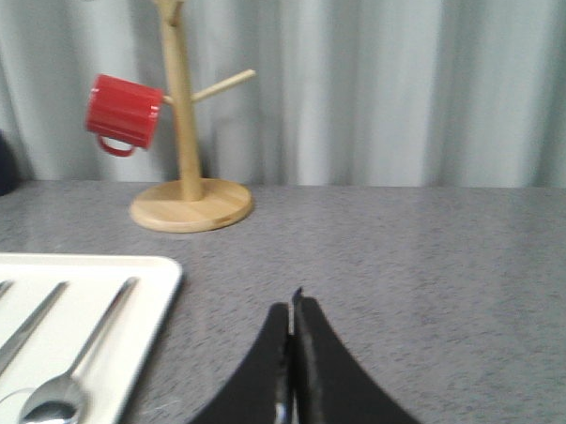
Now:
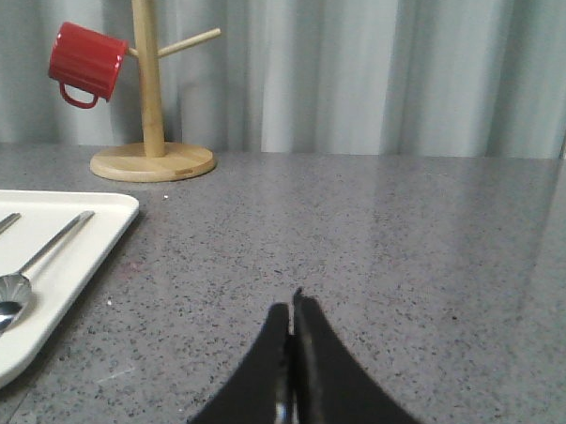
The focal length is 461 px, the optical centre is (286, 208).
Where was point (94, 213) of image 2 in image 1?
[138, 279]
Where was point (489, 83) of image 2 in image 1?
[539, 108]
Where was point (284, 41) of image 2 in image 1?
[321, 74]
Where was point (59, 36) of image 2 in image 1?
[95, 90]
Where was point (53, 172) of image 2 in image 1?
[94, 220]
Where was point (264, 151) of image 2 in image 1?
[301, 184]
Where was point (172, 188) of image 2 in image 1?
[211, 239]
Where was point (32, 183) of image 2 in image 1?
[75, 237]
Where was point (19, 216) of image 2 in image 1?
[66, 285]
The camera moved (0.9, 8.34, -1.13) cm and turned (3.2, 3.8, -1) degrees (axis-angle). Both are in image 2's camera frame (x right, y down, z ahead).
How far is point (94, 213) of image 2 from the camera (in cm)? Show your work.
Match in image 1: (138, 279)
Lens distortion: small
Corrected for the turn = (138, 279) rotated by (-3.2, -3.8, 1) degrees = (100, 305)
Disparity in y = 305 − 213 = 92 px
Pixels from centre = 305 − 208 = 97 px
Depth = (focal length × move down − pixels from centre × move ahead) / disparity = (461 × 8.34 − 97 × (-1.13)) / 92 = (3844.74 − (-109.61)) / 92 = 3954.35 / 92 = 43.0 cm
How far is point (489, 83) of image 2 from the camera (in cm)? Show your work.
Match in image 1: (539, 108)
Lens distortion: small
Corrected for the turn = (539, 108) rotated by (-3.2, -3.8, 1) degrees = (500, 141)
Disparity in y = 141 − 83 = 58 px
Pixels from centre = 141 − 208 = -67 px
Depth = (focal length × move down − pixels from centre × move ahead) / disparity = (461 × 8.34 − (-67) × (-1.13)) / 58 = (3844.74 − 75.71) / 58 = 3769.03 / 58 = 65.0 cm
